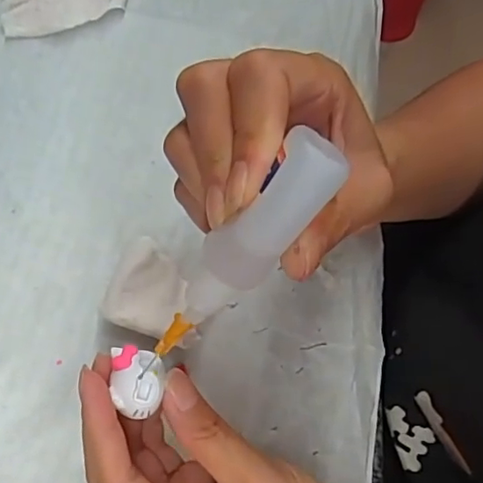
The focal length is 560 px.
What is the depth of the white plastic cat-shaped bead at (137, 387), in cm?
20.8
